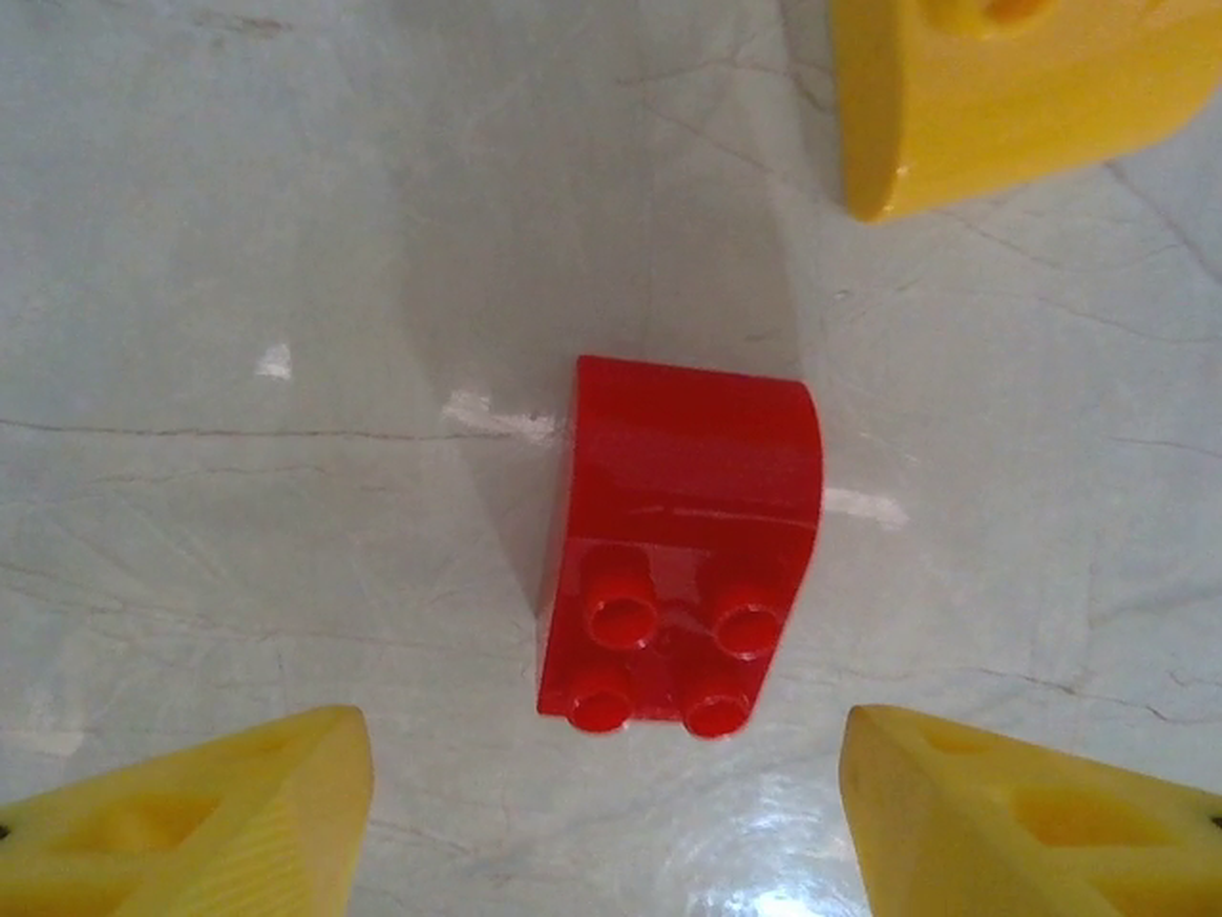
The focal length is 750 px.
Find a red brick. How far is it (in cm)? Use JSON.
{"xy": [688, 545], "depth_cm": 9.1}
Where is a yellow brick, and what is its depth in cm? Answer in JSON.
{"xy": [1012, 96], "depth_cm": 6.8}
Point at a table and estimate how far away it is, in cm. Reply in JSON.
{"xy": [230, 287], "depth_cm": 9.1}
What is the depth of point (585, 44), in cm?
8.0
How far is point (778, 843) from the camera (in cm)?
15.9
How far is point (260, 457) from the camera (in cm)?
10.3
